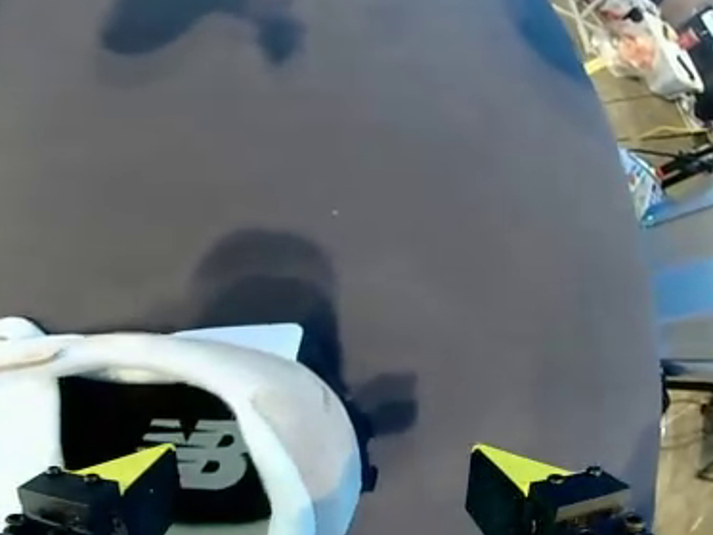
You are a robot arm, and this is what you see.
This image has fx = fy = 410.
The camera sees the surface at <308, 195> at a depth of 21.0 centimeters.
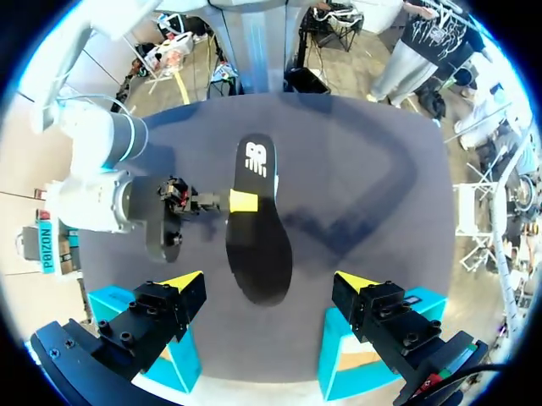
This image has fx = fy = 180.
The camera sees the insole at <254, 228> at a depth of 23.6 centimeters.
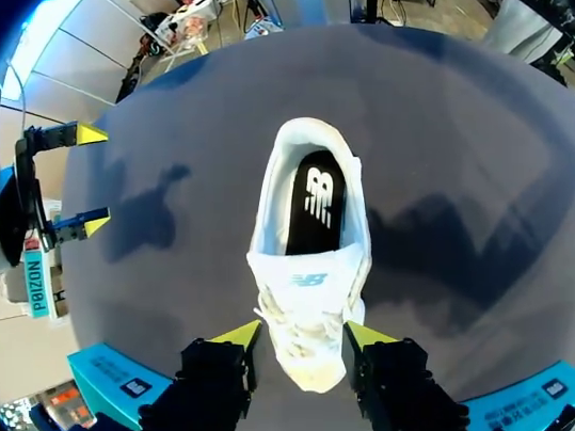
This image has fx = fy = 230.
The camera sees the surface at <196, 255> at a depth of 30.7 centimeters.
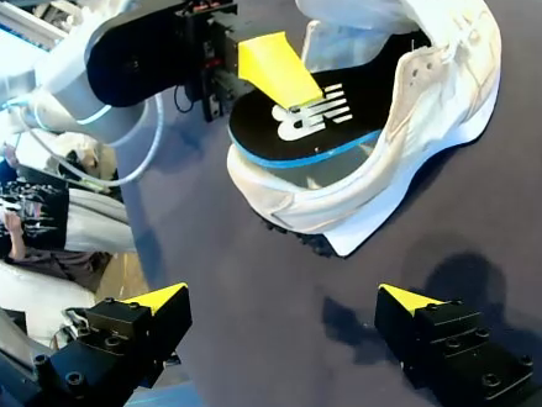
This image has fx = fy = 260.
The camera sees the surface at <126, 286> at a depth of 196.5 centimeters.
